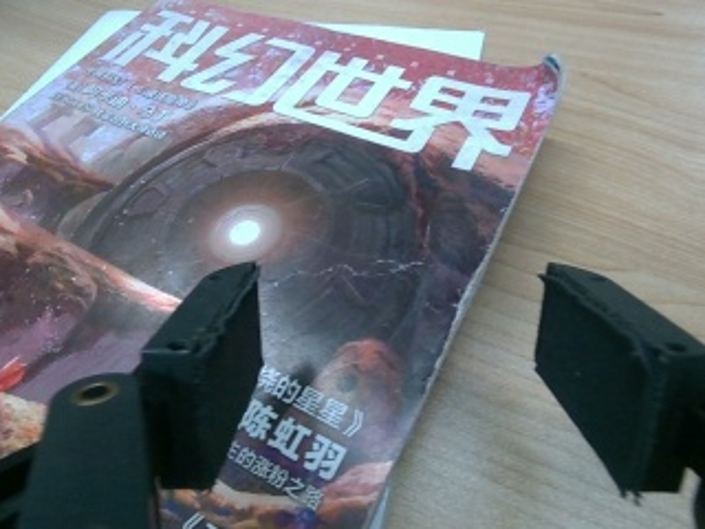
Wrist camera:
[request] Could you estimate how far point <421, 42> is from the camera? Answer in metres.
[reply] 0.194
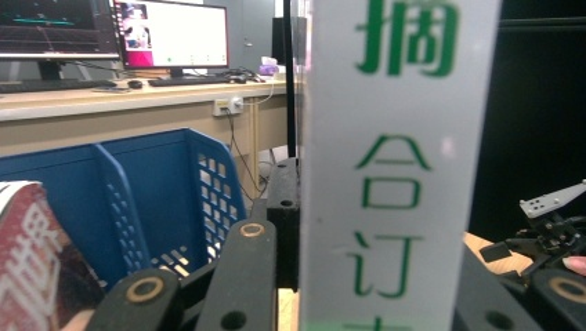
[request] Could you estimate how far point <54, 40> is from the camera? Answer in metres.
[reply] 1.381
